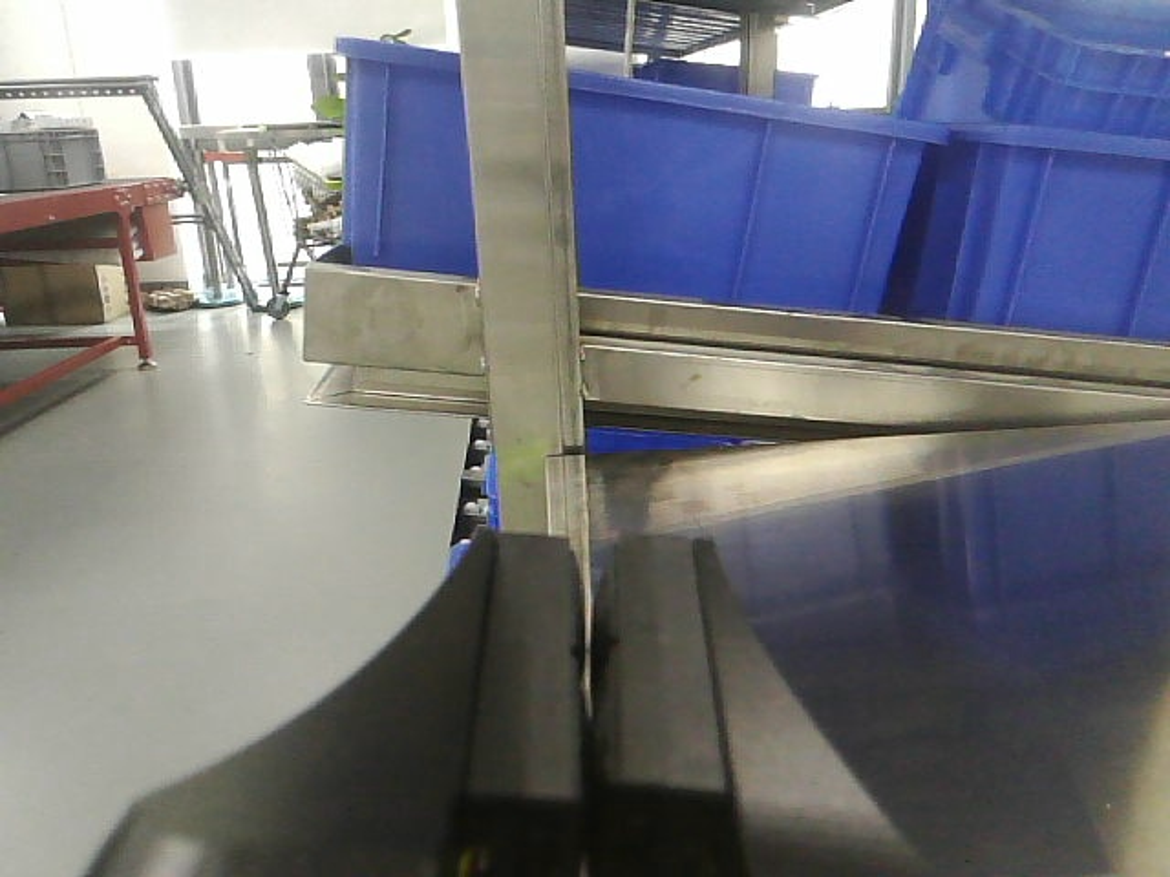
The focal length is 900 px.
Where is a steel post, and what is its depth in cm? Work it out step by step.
Position in the image: (521, 274)
Edges: (479, 266), (574, 261)
Size in the image = √((574 - 479)² + (266 - 261)²) = 95 px
Actual size ≈ 6.0 cm
Depth = focal length · actual size / size in the image = 900 · 6.0 / 95 = 56.8 cm
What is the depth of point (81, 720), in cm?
134.9
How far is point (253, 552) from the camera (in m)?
1.896
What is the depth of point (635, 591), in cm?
9.9
